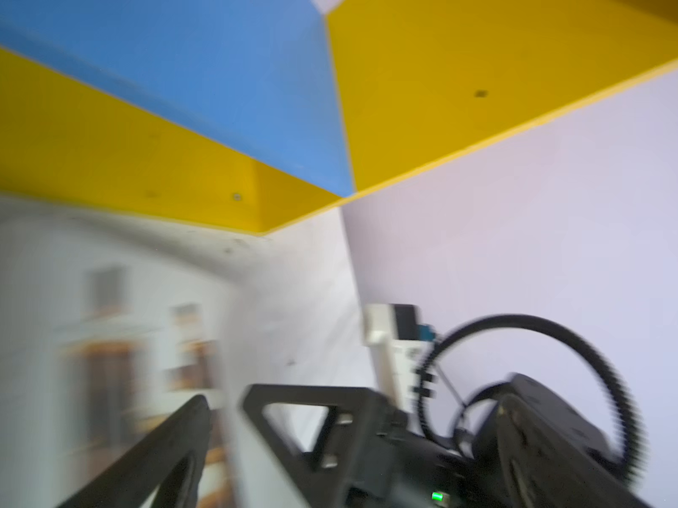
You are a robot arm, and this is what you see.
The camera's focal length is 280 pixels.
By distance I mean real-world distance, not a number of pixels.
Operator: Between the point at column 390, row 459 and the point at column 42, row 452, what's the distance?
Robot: 213 millimetres
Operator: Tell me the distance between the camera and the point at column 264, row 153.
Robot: 201 millimetres
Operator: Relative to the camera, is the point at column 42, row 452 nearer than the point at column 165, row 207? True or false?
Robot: true
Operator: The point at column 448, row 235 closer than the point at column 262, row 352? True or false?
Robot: false
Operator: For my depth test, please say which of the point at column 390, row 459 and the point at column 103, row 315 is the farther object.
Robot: the point at column 103, row 315
